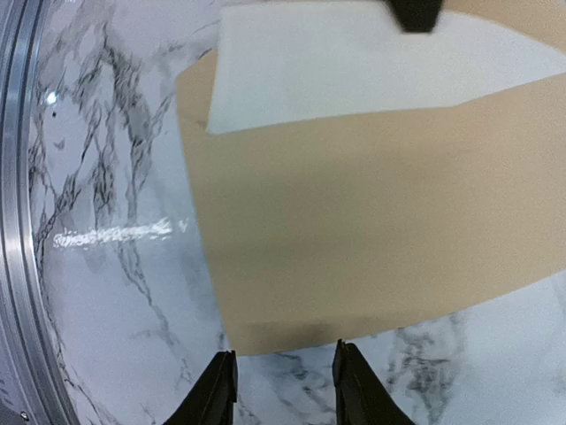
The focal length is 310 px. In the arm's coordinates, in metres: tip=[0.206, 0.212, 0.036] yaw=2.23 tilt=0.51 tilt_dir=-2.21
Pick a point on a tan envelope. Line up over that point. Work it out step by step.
Tan envelope: pixel (350, 226)
Going straight down, the gripper lands at: (287, 338)
Error right in the picture ≈ 0.025 m
Error up in the picture ≈ 0.047 m
Picture right, in the arm's axes = (cos(yaw), sin(yaw)) = (cos(2.23), sin(2.23)) = (-0.612, 0.790)
Picture up, in the arm's axes = (-sin(yaw), cos(yaw)) = (-0.790, -0.612)
Move = error right * picture right + error up * picture up = 0.025 * (-0.612, 0.790) + 0.047 * (-0.790, -0.612) = (-0.052, -0.009) m
Target = tip + move = (0.206, 0.212) + (-0.052, -0.009) = (0.154, 0.203) m
Distance to move = sqrt((-0.052)^2 + (-0.009)^2) = 0.053 m
Lined up before moving (within 0.02 m)? 0.053 >= 0.02, so no
